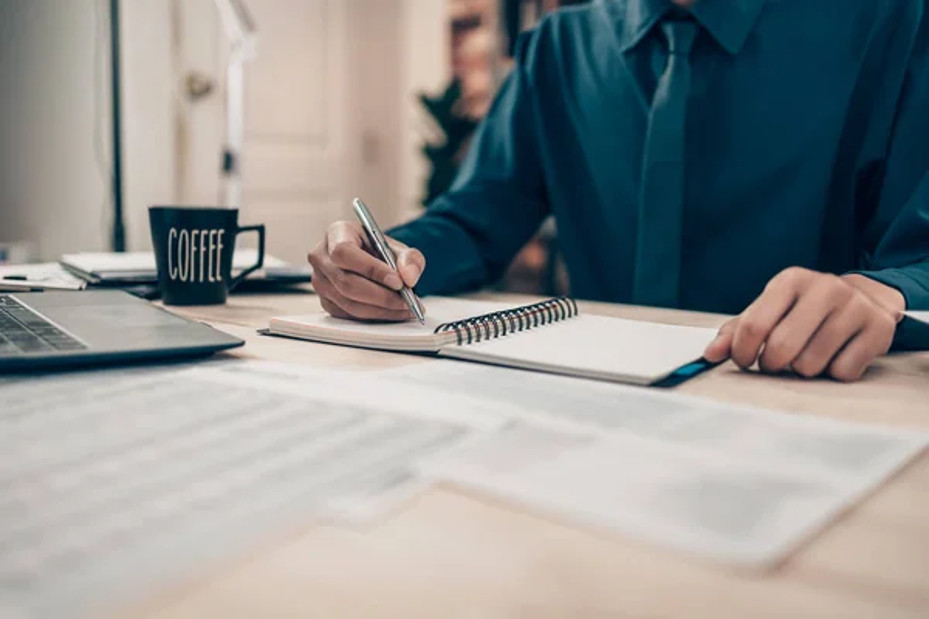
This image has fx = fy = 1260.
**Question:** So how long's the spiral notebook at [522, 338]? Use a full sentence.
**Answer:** Physically, the spiral notebook at [522, 338] is about 341 mm in length.

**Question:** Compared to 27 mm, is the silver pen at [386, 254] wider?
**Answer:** no

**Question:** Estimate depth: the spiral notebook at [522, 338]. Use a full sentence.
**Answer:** In camera coordinates, the spiral notebook at [522, 338] has a depth of 1006 mm.

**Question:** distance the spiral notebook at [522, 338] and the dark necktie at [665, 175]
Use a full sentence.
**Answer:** distance from the spiral notebook at [522, 338] to the dark necktie at [665, 175] is roughly 438 mm

